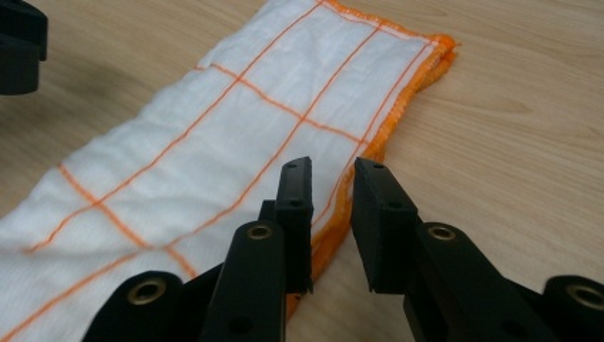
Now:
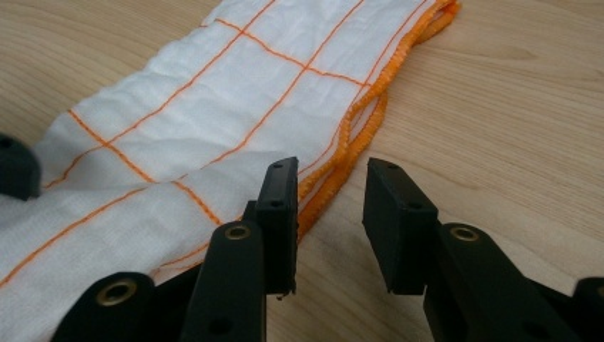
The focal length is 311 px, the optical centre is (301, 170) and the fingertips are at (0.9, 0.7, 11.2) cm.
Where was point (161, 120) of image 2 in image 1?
[155, 175]
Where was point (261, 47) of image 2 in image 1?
[258, 96]
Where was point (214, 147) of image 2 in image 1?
[209, 206]
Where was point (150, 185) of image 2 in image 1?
[142, 251]
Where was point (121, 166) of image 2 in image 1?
[112, 228]
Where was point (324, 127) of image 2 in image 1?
[320, 187]
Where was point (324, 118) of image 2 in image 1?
[320, 177]
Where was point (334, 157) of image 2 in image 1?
[330, 222]
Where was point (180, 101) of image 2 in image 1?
[174, 155]
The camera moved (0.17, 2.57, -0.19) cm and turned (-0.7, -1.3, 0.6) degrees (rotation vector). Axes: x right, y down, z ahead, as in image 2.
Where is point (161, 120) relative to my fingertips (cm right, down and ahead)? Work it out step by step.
In image 1: (155, 175)
Lens distortion: small
With the camera's turn undone = (155, 175) rotated by (0.7, 1.3, -0.6) degrees = (164, 173)
Parallax in y = 173 − 120 = 53 px
Pixels from centre = 173 − 170 = 3 px
Depth = (focal length × move down − pixels from centre × move ahead) ÷ parallax = (311 × 2.57 − 3 × (-0.19)) ÷ 53 = (799.27 − (-0.57)) ÷ 53 = 799.84 ÷ 53 = 15.1 cm
Right of the camera = (x − centre x) × depth ÷ focal length = (161 − 301) × 15.1 ÷ 311 = -6.8 cm
Down from the camera = (y − centre y) × depth ÷ focal length = (120 − 170) × 15.1 ÷ 311 = -2.4 cm
From the fingertips = (right, down, depth) − fingertips = (-6.8, -2.4, 15.1) − (0.9, 0.7, 11.2) = (-7.7, -3.1, 3.9) cm
Between the fingers? no
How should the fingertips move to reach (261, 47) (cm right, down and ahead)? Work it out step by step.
In image 1: (258, 96)
Lens distortion: small
With the camera's turn undone = (258, 96) rotated by (0.7, 1.3, -0.6) degrees = (264, 93)
Parallax in y = 93 − 47 = 46 px
Pixels from centre = 93 − 170 = -77 px
Depth = (focal length × move down − pixels from centre × move ahead) ÷ parallax = (311 × 2.57 − (-77) × (-0.19)) ÷ 46 = (799.27 − 14.63) ÷ 46 = 784.64 ÷ 46 = 17.1 cm
Right of the camera = (x − centre x) × depth ÷ focal length = (261 − 301) × 17.1 ÷ 311 = -2.2 cm
Down from the camera = (y − centre y) × depth ÷ focal length = (47 − 170) × 17.1 ÷ 311 = -6.8 cm
From the fingertips = (right, down, depth) − fingertips = (-2.2, -6.8, 17.1) − (0.9, 0.7, 11.2) = (-3.1, -7.5, 5.9) cm
Between the fingers? no
